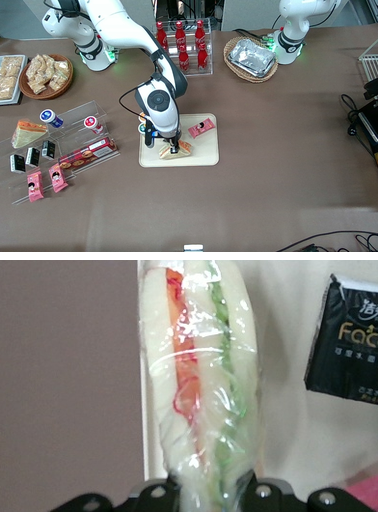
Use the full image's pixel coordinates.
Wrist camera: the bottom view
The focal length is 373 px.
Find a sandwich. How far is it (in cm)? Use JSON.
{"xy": [201, 390], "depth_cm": 13.9}
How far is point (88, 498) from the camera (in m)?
0.107
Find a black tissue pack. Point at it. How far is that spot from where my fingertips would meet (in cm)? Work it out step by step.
Where the fingertips would meet: at (218, 459), depth ≈ 15.5 cm
Black tissue pack: at (361, 353), depth ≈ 22.1 cm
Ahead = object depth − fingertip depth = 22.1 − 15.5 = 6.6 cm
Right of the fingertips ≈ 8.1 cm
Down from the fingertips ≈ -4.1 cm
Total distance = √(ahead² + right² + down²) = √(6.6² + 8.1² + (-4.1)²) = 11.2 cm
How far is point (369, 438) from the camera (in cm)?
25.8
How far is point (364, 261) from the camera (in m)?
0.238
